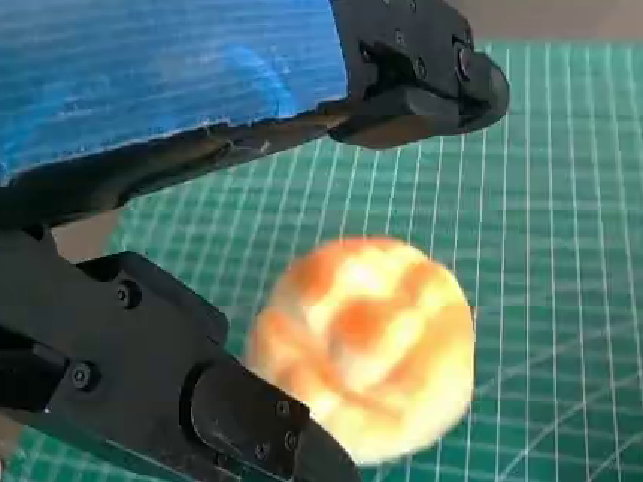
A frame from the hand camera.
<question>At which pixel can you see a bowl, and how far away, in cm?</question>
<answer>no bowl in view</answer>
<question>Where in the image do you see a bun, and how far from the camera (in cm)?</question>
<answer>(363, 342), 17.6 centimeters</answer>
